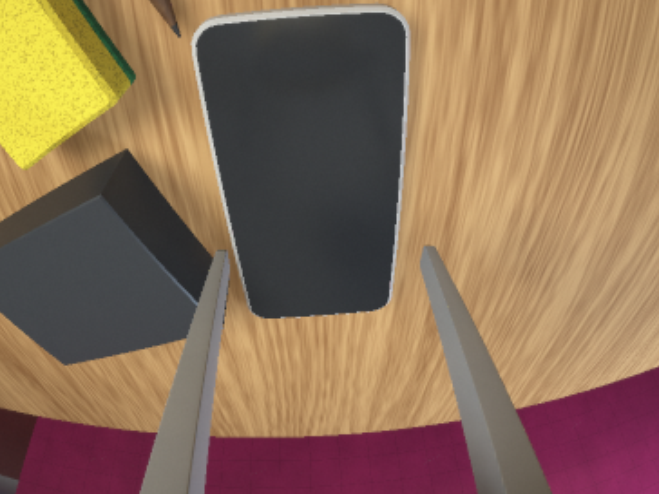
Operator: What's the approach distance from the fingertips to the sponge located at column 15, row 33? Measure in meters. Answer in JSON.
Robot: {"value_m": 0.021}
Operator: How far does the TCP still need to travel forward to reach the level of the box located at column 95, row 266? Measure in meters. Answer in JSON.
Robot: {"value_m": 0.013}
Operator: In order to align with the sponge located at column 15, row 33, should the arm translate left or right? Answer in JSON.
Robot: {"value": "left"}
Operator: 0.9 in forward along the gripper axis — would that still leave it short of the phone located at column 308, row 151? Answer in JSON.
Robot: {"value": true}
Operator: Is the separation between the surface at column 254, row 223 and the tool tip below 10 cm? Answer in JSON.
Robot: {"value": true}
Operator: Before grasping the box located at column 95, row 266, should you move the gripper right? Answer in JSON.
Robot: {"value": false}
